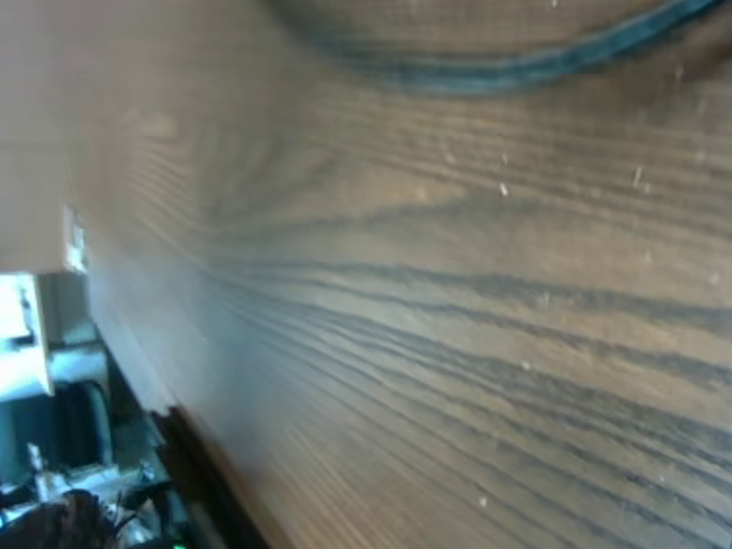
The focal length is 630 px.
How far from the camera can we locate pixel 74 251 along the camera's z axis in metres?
0.798

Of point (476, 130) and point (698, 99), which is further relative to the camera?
point (476, 130)

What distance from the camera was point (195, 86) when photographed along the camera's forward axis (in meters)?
0.336

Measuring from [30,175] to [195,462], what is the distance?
0.493 meters

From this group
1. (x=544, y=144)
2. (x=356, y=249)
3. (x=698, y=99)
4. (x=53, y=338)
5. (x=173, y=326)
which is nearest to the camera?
(x=698, y=99)

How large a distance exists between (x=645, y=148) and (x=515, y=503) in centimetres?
9.2

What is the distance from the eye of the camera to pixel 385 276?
195 mm

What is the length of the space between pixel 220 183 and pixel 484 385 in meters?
0.203

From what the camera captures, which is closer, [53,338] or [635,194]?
[635,194]

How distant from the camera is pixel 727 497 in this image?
0.104 meters

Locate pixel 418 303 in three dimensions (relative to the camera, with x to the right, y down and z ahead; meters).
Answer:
(0.016, 0.008, 0.181)

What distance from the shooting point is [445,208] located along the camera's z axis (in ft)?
0.541

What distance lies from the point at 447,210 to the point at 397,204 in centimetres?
2.4

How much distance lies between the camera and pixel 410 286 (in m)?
0.184

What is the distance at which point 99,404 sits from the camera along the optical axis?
332.0cm

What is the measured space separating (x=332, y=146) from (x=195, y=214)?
0.567ft

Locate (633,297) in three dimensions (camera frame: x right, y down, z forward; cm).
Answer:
(5.2, 0.4, 11.7)

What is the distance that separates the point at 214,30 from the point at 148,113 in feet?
0.483

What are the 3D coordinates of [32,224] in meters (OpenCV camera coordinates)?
(-0.383, -0.058, 0.769)

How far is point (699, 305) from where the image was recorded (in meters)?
0.105

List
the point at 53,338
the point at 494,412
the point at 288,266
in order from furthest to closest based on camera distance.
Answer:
the point at 53,338
the point at 288,266
the point at 494,412

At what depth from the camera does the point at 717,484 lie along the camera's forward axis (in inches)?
4.13

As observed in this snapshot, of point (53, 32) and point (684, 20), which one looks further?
point (53, 32)
